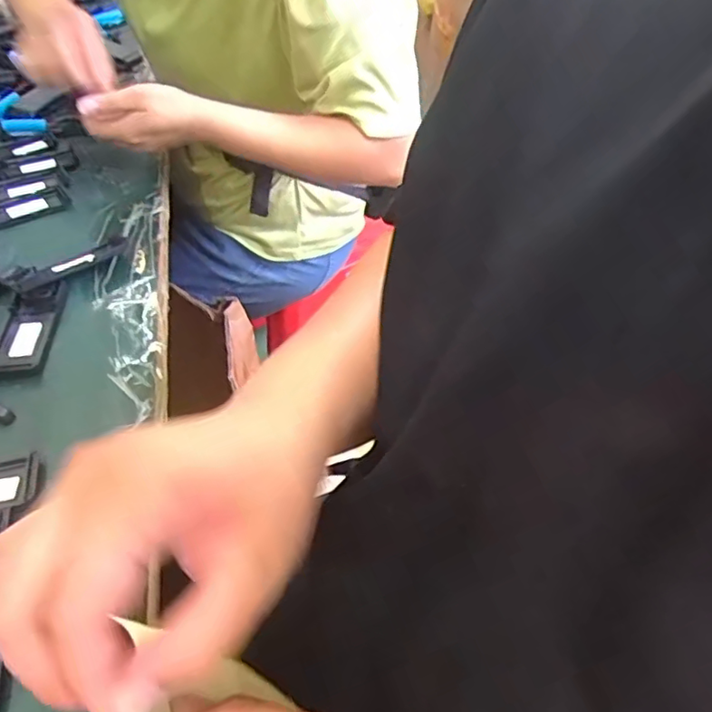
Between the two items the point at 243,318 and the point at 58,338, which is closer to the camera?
the point at 58,338

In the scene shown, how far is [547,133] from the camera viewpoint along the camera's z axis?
22.2 cm

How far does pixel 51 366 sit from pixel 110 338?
0.05 meters

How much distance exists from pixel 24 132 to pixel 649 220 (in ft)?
2.53

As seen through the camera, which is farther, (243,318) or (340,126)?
(243,318)

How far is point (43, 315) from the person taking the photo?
48.6cm

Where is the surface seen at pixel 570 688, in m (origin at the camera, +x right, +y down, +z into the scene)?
(0.074, 0.115, 0.197)

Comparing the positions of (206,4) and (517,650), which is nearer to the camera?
(517,650)

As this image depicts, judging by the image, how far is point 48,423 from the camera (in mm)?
407

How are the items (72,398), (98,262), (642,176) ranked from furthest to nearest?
(98,262)
(72,398)
(642,176)

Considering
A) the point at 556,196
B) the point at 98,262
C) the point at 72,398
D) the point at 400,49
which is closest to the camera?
the point at 556,196

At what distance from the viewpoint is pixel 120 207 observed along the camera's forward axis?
23.88 inches

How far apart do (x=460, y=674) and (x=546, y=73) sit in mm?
245

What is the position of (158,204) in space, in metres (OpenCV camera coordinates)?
(-0.202, -0.154, 0.614)

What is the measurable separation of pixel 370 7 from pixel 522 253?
48.2cm

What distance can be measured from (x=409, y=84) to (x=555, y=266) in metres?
0.50

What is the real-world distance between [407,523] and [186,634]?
103mm

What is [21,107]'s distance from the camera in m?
0.77

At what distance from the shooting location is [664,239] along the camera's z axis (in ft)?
0.59

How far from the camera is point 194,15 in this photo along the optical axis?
617mm

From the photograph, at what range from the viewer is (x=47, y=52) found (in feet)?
1.94

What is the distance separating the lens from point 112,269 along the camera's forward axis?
0.52m

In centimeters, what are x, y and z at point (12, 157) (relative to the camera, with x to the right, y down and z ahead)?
(-38.6, -22.2, 68.0)
